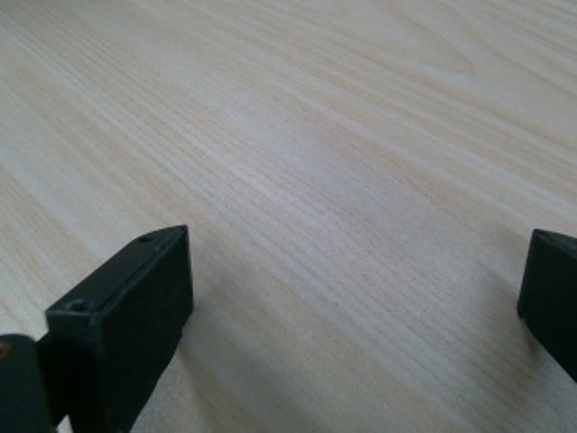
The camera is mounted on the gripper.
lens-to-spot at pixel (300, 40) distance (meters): 0.151
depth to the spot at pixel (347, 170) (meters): 0.121
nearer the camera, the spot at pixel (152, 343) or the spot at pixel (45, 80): spot at pixel (152, 343)
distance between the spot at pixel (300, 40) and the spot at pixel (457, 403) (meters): 0.132
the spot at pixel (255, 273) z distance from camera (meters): 0.107
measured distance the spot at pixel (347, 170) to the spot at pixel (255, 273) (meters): 0.043
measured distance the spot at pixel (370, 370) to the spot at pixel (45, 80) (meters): 0.149
